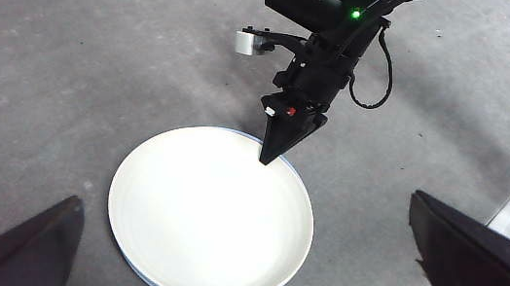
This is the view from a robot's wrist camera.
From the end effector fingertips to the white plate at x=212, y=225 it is 13.7 in.
